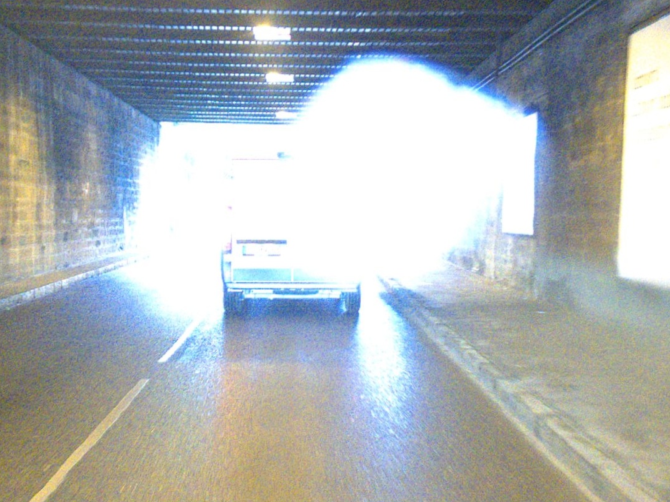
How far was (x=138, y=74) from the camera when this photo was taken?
2509 cm

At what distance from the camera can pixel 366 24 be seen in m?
17.7

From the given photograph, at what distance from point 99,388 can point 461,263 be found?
1487cm

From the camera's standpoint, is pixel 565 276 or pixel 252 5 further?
pixel 252 5

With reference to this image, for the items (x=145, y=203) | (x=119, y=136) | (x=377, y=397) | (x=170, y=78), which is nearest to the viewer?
(x=377, y=397)

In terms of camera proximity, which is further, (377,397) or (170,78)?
(170,78)

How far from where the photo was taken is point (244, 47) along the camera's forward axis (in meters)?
20.7

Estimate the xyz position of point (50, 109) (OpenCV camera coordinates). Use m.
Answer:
(-5.68, -2.70, 20.09)

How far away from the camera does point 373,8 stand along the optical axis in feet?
53.2

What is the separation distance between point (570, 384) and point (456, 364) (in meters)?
2.06

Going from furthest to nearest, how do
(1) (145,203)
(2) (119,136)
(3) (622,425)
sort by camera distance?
1. (1) (145,203)
2. (2) (119,136)
3. (3) (622,425)

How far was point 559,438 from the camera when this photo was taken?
21.6 feet

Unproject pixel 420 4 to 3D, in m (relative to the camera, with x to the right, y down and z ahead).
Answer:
(1.39, -3.83, 16.31)

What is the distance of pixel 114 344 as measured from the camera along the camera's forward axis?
11.2 metres

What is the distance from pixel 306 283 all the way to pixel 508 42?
7.25m

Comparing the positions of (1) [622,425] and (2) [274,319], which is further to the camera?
(2) [274,319]

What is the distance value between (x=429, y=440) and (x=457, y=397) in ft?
4.30

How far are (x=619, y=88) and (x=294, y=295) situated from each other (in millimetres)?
5378

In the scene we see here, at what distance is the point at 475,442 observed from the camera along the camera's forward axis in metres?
6.68

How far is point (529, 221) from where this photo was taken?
52.6 feet

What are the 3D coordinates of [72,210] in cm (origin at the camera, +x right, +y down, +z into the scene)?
(-568, -83, 2184)

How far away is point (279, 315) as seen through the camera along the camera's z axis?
1371cm

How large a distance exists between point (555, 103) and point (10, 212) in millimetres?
9231
